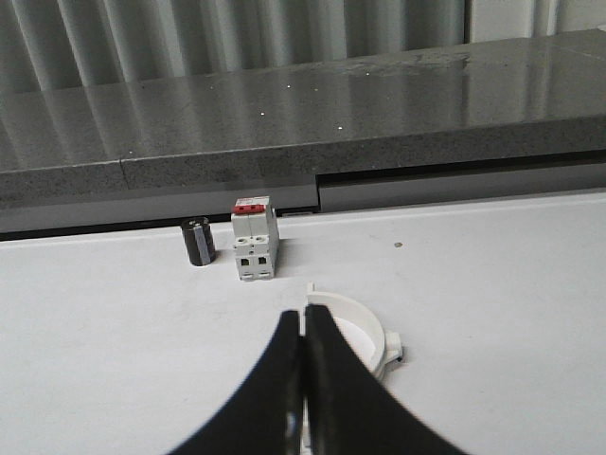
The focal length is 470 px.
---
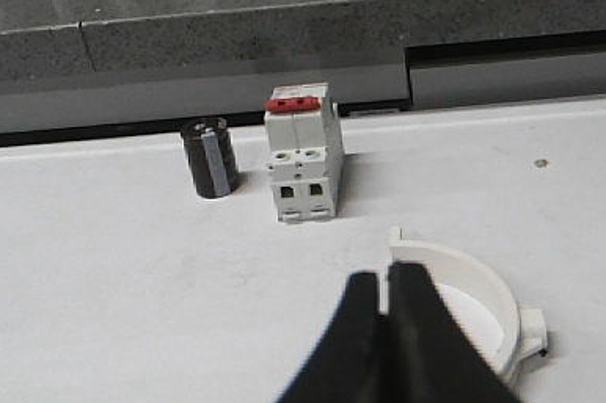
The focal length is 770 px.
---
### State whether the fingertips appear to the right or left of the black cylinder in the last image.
Right.

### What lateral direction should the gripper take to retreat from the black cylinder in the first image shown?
Right.

